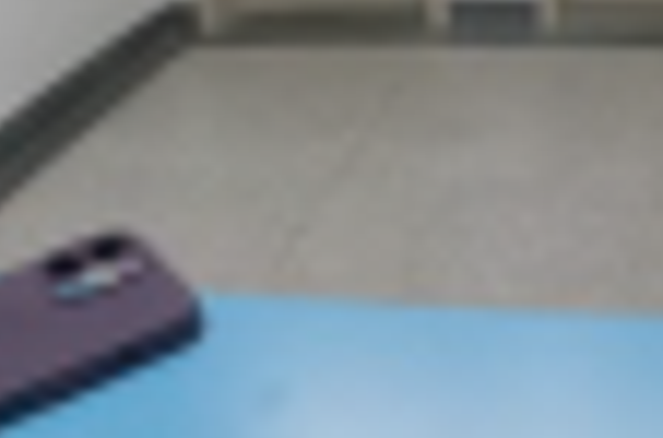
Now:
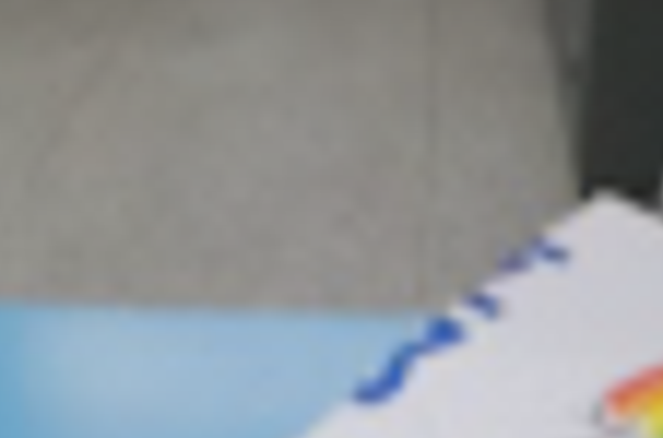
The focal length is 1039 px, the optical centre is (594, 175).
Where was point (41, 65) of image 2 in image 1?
[285, 156]
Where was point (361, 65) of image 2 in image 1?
[621, 166]
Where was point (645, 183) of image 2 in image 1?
out of view
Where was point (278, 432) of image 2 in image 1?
out of view
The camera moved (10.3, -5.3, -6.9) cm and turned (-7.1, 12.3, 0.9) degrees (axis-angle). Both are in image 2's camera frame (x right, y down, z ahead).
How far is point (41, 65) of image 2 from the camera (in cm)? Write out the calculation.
Match in image 1: (285, 156)
Lens distortion: too large to triangulate
Depth by eye ≈ 235.7 cm
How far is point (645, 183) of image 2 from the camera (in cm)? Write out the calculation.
Match in image 1: out of view, so can't triangulate
Depth by eye ≈ 179.8 cm
